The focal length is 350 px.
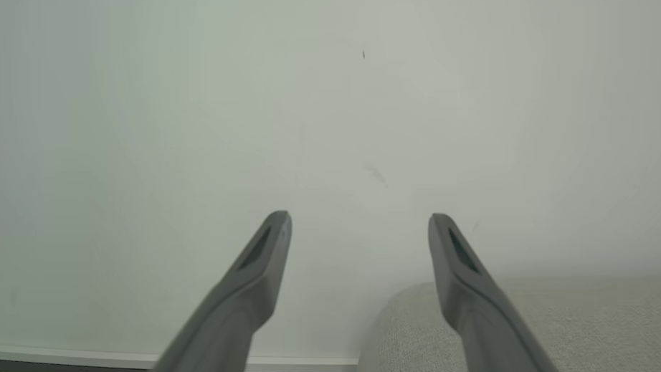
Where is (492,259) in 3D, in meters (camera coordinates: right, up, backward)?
(0.263, -0.121, -0.542)

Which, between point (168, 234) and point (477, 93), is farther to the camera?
point (168, 234)

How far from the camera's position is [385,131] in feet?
1.609

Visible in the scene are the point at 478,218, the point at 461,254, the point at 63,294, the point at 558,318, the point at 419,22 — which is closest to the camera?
the point at 461,254

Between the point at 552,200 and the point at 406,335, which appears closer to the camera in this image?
the point at 406,335

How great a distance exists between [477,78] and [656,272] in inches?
18.13

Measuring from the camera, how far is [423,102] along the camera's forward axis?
1.551ft

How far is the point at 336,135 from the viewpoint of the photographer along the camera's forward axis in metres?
0.499

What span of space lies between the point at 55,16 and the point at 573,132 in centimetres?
71.2

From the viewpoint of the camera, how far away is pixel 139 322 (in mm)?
642

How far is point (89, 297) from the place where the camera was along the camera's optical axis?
630mm

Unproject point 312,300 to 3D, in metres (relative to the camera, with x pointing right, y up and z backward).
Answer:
(-0.031, -0.198, -0.598)

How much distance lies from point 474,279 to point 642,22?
21.48 inches

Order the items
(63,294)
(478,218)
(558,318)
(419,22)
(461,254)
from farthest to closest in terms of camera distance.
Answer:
(63,294)
(478,218)
(419,22)
(558,318)
(461,254)

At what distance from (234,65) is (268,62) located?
0.148 ft

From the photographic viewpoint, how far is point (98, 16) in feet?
1.557

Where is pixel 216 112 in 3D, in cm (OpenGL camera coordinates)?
(-15.7, 10.0, -50.3)

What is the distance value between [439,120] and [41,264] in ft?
2.263

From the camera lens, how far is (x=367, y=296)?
1.926 ft

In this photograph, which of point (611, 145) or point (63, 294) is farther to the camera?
point (63, 294)

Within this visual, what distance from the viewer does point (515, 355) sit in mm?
60

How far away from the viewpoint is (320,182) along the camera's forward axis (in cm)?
52.4

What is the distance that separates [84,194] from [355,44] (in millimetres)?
464
